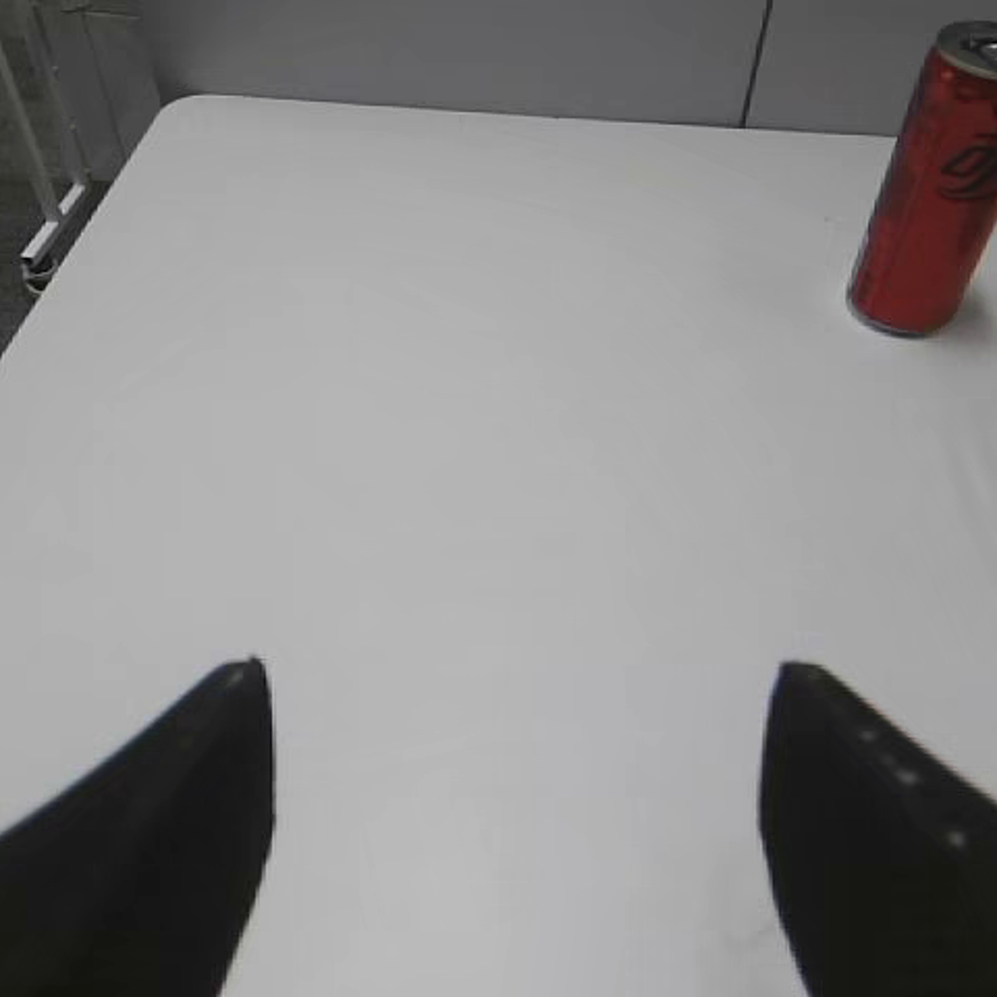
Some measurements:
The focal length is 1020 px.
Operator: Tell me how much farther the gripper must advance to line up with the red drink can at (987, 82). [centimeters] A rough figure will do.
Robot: Roughly 36 cm.
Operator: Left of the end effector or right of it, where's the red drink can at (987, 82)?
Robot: Right.
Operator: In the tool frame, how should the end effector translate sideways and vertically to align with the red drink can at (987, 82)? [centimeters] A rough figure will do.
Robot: Right 20 cm; up 7 cm.
